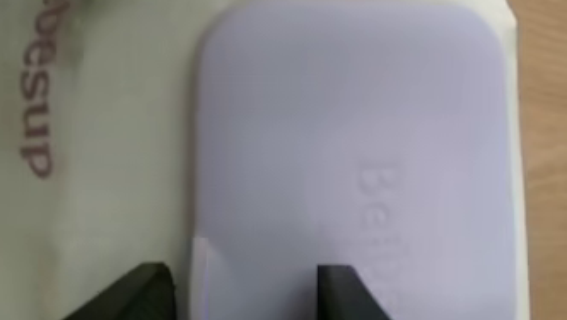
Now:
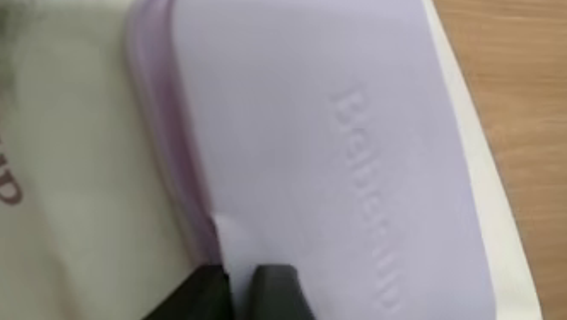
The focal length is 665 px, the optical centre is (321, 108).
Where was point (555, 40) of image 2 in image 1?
out of view
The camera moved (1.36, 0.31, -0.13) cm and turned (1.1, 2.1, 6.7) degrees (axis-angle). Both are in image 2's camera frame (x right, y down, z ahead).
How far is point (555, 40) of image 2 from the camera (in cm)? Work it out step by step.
Same point in image 1: out of view, so can't triangulate
Estimated depth: about 27.6 cm
